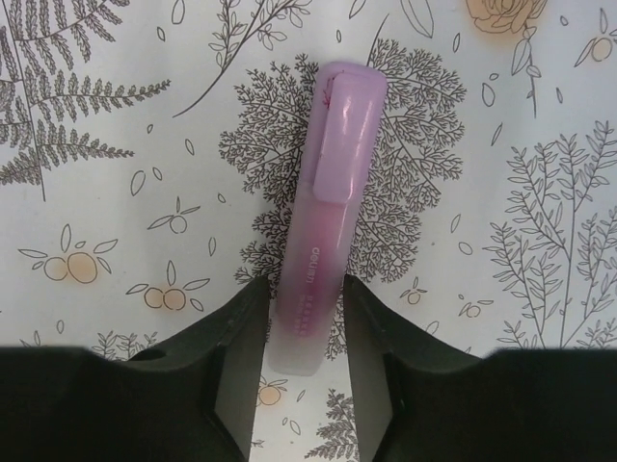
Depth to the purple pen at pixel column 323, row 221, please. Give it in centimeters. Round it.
13 centimeters from the camera.
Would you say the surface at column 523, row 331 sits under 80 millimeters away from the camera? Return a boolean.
false
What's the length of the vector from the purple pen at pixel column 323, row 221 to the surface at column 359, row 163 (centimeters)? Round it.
That's roughly 2 centimeters.
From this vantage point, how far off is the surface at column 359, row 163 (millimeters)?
124 millimeters.
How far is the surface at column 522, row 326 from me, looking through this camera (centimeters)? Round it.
It's about 17 centimeters away.
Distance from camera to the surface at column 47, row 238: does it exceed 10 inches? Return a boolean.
false
